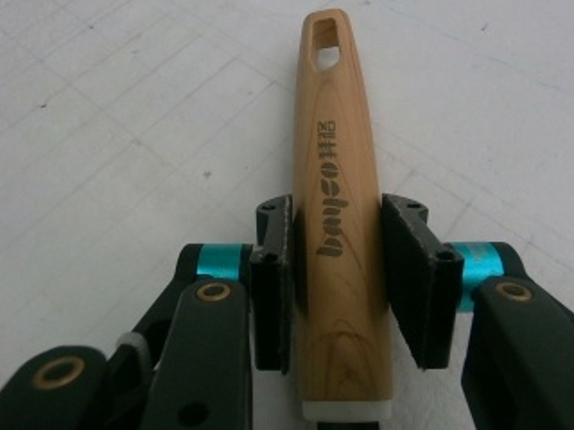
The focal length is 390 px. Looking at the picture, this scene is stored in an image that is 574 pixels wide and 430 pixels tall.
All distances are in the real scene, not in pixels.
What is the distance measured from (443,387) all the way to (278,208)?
0.199 ft

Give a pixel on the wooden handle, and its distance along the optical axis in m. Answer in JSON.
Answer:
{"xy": [339, 215], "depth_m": 0.086}

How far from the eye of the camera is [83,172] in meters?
0.127

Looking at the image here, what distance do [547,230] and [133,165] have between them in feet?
0.423

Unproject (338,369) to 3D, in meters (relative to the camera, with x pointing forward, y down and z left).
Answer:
(0.074, 0.030, -0.010)

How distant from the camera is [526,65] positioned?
5.47 inches

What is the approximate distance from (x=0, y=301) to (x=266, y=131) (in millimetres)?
92

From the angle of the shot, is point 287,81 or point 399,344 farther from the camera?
point 287,81

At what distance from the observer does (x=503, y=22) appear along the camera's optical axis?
0.149 metres

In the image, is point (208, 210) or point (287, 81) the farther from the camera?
point (287, 81)

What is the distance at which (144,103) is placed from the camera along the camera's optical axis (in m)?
0.139

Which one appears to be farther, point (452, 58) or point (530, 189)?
point (452, 58)

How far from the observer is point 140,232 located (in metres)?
0.117

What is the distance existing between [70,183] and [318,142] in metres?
0.083

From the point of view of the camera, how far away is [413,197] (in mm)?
118

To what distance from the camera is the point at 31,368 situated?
0.054m

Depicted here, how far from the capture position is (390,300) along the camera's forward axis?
84mm

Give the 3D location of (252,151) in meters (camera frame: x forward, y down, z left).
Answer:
(0.128, -0.021, 0.011)
